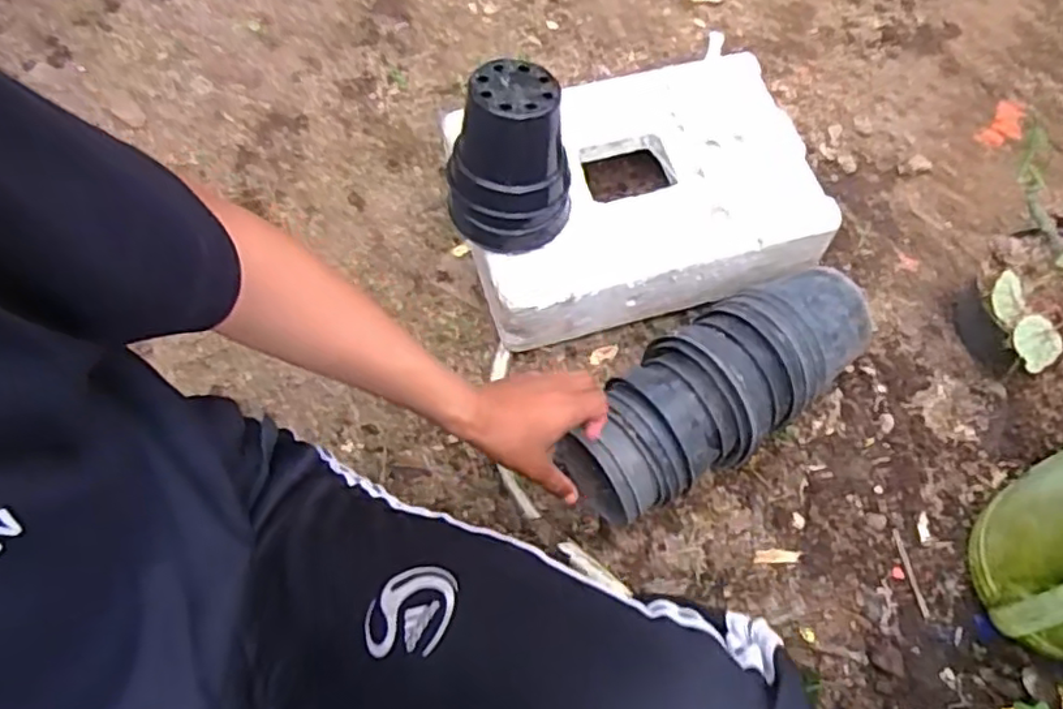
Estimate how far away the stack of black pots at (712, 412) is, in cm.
77.7
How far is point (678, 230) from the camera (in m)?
0.807
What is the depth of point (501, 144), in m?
0.668
